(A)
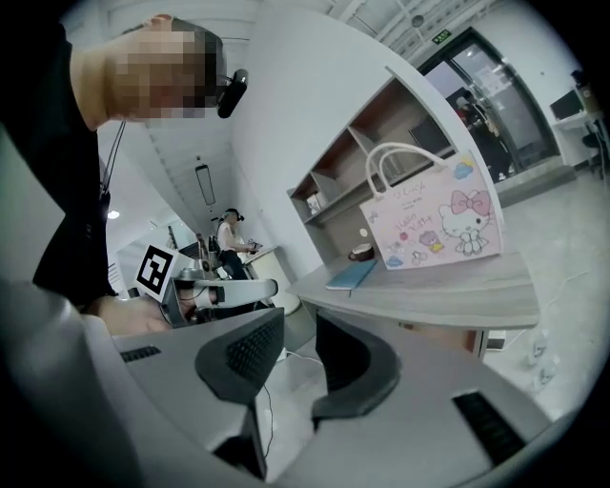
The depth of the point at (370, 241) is 30.1 inches.
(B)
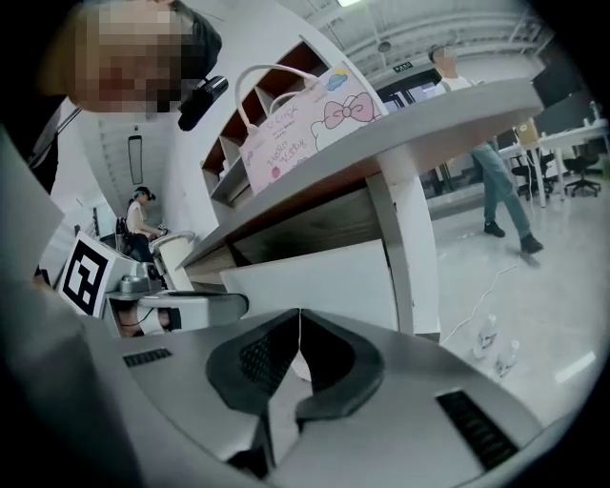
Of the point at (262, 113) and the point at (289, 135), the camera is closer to the point at (289, 135).
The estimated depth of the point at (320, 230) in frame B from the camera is 4.8 inches.
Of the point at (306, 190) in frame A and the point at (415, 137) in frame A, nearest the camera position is the point at (415, 137) in frame A.
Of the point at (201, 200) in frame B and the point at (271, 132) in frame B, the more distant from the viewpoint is the point at (201, 200) in frame B.
